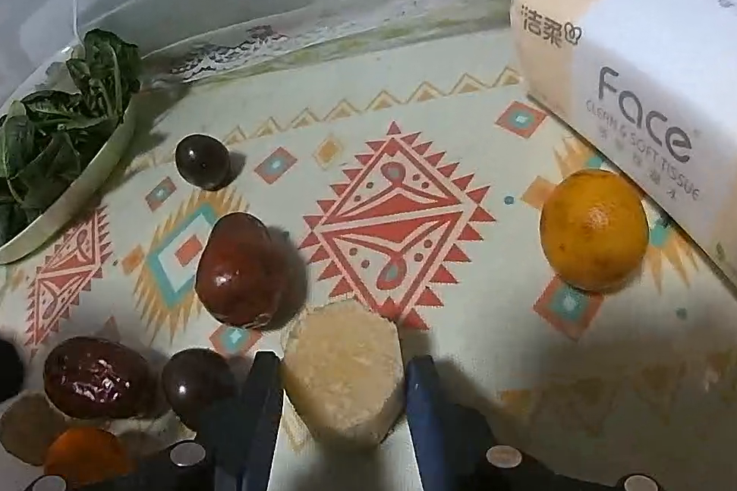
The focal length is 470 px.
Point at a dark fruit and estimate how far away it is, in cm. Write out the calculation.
Position in the image: (204, 162)
Edge pixels: (203, 134), (203, 189)
Size in the image = 189 − 134 = 55 px
Real size ≈ 2.6 cm
Distance from the camera = focal length × real size / size in the image = 470 × 2.6 / 55 = 22.2 cm
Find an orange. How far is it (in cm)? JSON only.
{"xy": [593, 219], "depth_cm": 10.7}
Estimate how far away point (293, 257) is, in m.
0.175
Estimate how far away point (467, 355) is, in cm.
12.9
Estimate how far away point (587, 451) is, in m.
0.100
